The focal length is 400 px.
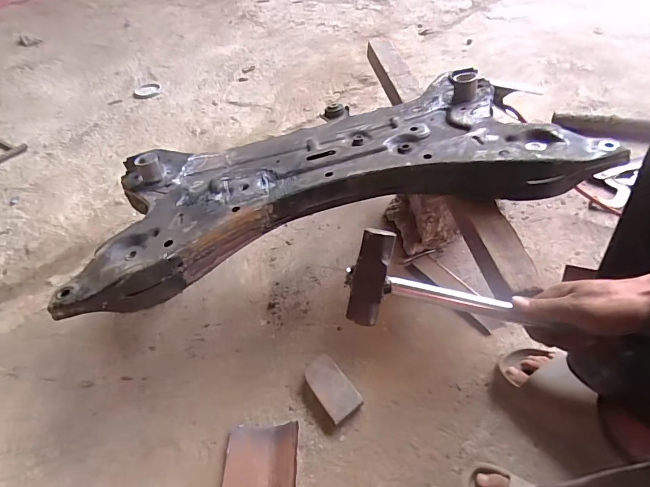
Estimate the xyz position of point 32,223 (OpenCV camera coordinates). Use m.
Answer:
(-0.716, -0.049, 0.971)

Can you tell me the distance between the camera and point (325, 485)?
564 millimetres

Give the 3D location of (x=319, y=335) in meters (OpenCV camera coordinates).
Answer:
(-0.010, 0.173, 0.741)

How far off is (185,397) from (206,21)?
1759 mm

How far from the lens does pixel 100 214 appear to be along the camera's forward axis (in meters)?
1.019

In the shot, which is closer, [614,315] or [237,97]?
[614,315]

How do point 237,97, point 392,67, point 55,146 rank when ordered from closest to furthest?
1. point 392,67
2. point 55,146
3. point 237,97

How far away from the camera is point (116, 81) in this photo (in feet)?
4.706

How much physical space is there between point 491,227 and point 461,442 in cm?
33.1

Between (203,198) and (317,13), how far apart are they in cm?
174.0

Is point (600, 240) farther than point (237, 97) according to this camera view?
No

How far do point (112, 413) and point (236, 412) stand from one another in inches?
8.62

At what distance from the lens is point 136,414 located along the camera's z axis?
2.189 ft

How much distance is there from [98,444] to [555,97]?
1475mm

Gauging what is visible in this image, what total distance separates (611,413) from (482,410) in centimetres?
16.9

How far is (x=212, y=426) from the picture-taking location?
2.069ft

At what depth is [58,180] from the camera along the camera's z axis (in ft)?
3.526

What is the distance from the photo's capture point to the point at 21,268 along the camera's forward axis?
89.3cm

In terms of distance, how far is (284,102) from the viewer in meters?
1.355

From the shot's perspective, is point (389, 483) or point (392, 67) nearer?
point (389, 483)

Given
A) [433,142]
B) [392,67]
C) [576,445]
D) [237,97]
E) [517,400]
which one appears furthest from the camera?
[237,97]

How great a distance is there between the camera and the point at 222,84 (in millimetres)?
1448

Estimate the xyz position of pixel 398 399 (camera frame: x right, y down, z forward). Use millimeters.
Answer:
(120, 254, 646)
